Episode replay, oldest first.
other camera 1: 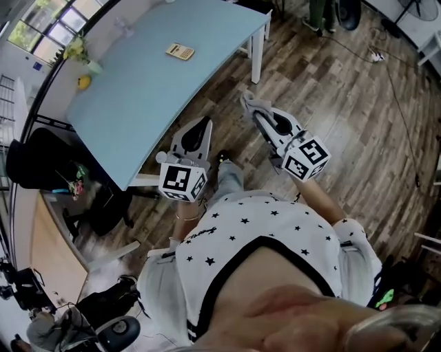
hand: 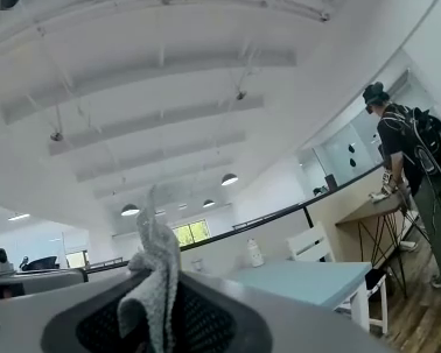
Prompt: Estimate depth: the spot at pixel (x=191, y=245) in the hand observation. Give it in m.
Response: 1.17 m

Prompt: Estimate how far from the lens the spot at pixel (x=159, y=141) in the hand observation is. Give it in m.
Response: 4.39 m

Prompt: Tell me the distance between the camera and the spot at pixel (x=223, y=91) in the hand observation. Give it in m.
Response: 3.81 m

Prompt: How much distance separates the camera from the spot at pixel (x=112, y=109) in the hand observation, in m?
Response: 2.79 m

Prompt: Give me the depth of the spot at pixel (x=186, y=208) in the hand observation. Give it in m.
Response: 6.83 m

